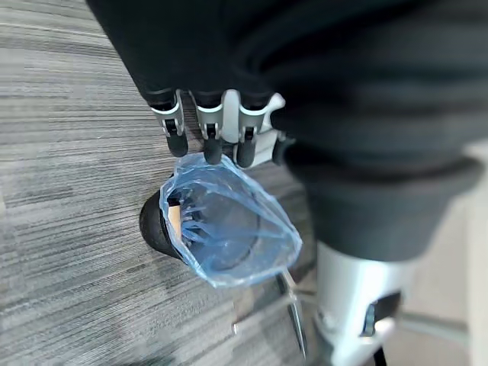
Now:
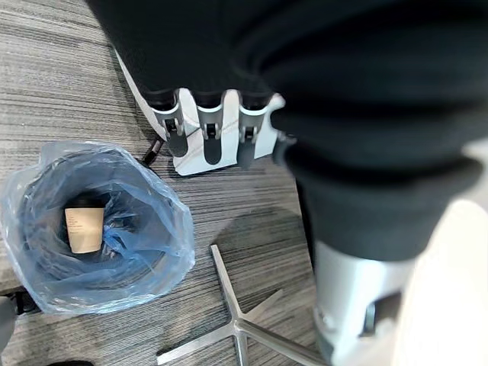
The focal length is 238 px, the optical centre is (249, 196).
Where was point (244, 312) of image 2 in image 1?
[296, 282]
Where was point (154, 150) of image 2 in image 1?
hidden
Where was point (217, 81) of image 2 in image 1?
on the gripper
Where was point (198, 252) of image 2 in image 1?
hidden
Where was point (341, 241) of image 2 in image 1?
on the gripper
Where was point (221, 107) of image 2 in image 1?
on the gripper
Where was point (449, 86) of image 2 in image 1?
on the gripper
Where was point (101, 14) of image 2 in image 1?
on the gripper
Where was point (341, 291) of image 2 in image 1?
on the gripper
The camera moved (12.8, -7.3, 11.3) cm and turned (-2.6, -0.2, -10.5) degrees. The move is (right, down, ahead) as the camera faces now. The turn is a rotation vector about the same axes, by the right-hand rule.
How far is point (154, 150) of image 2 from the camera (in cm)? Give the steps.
In image 1: hidden, so can't triangulate
Estimated depth: about 64.9 cm
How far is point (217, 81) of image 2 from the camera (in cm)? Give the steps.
In image 1: it moves with the camera, so can't triangulate
Estimated depth: about 8.7 cm
